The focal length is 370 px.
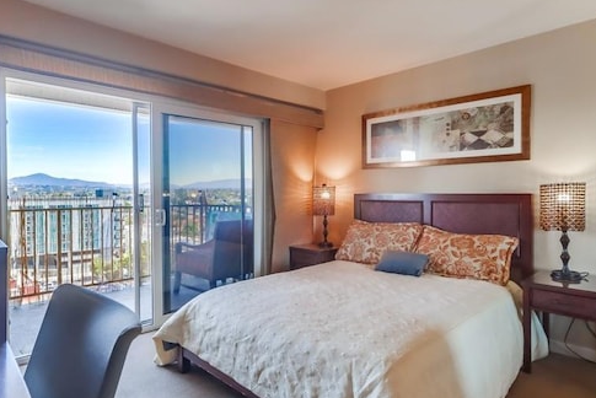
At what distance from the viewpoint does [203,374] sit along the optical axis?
247cm

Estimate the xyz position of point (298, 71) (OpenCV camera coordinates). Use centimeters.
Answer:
(-1, -129, 375)

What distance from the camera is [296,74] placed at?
12.5 ft

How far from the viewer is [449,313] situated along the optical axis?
6.75 ft

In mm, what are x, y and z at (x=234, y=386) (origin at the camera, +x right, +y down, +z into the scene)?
(-356, 1031, 2052)

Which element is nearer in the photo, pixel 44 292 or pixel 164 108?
pixel 164 108

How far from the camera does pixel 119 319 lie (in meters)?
0.93

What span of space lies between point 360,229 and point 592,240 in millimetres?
1744

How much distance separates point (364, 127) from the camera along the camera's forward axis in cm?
400

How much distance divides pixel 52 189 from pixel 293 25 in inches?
117

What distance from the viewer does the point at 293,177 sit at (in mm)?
4131

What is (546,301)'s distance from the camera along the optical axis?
2465 mm

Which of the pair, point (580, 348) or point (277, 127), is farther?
point (277, 127)

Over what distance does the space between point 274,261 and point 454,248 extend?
69.4 inches

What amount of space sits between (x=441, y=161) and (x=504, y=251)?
98 centimetres

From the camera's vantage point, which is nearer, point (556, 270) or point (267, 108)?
point (556, 270)

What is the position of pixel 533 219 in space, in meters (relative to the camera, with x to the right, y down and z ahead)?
(1.84, 0.16, 3.00)

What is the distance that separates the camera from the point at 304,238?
4279 mm

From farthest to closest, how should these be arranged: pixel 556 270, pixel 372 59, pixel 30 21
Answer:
1. pixel 372 59
2. pixel 556 270
3. pixel 30 21

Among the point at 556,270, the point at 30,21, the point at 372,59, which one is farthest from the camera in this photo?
the point at 372,59

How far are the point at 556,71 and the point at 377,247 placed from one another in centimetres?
194

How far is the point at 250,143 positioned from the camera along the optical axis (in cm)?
384

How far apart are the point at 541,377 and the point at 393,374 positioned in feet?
5.45
